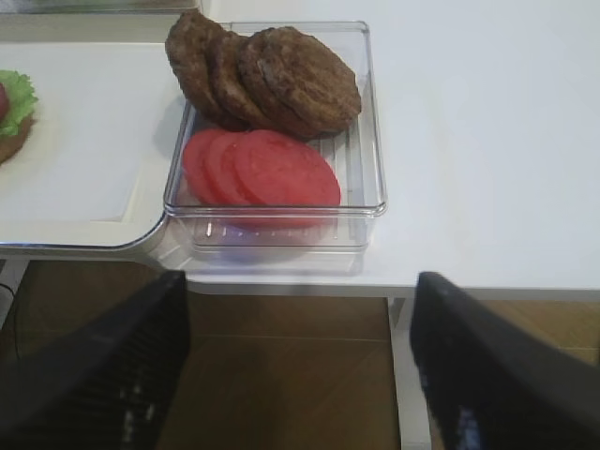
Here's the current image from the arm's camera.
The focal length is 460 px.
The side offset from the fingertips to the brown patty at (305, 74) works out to 4 millimetres to the right.
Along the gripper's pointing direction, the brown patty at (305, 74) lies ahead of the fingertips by 254 millimetres.
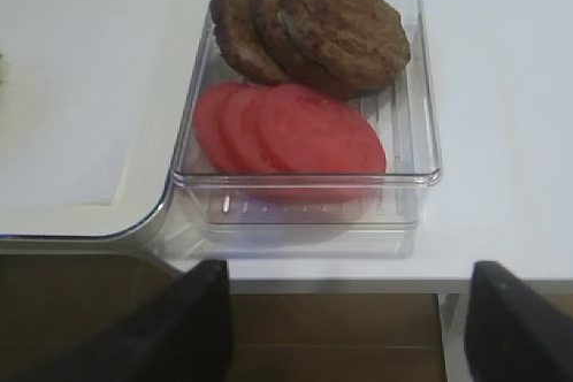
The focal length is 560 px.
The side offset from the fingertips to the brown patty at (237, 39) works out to 65 millimetres to the left.
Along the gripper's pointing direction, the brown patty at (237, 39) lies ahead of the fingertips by 233 millimetres.
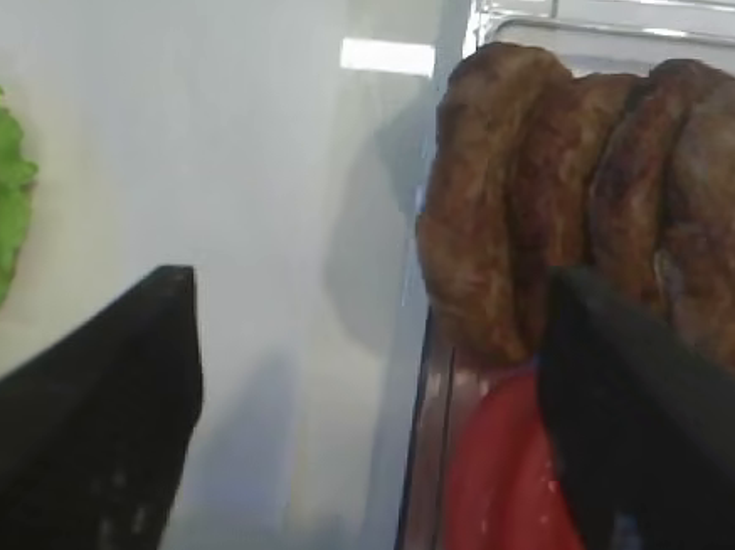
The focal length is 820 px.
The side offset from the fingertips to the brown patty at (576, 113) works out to 54 millimetres to the right.
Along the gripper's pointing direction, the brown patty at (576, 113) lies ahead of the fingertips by 101 millimetres.
